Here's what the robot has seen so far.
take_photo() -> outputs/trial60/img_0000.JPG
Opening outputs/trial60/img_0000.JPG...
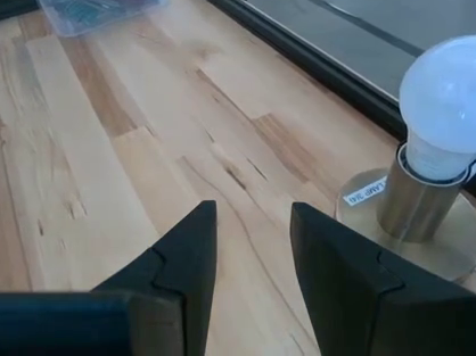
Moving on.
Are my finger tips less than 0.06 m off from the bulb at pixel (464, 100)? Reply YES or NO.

NO

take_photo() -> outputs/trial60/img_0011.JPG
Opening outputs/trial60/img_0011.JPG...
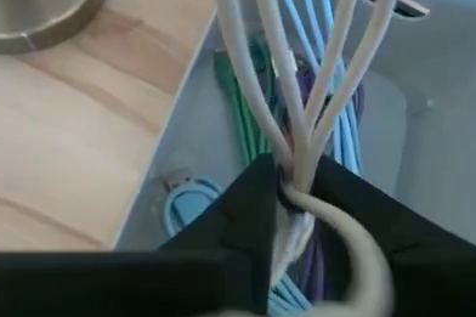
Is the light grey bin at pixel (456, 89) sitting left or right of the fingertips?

right

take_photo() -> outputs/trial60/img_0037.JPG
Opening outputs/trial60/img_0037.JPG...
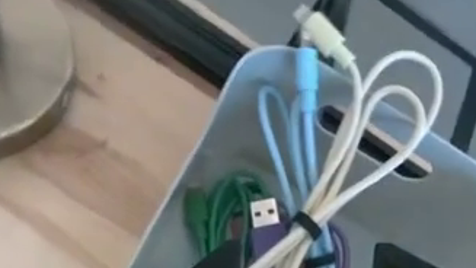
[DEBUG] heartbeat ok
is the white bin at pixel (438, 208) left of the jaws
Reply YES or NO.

NO

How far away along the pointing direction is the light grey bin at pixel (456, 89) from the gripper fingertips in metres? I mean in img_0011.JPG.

0.099 m

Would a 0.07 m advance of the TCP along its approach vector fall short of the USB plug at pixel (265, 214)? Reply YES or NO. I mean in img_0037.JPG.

YES

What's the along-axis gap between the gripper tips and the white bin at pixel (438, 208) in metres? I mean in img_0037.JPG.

0.103 m

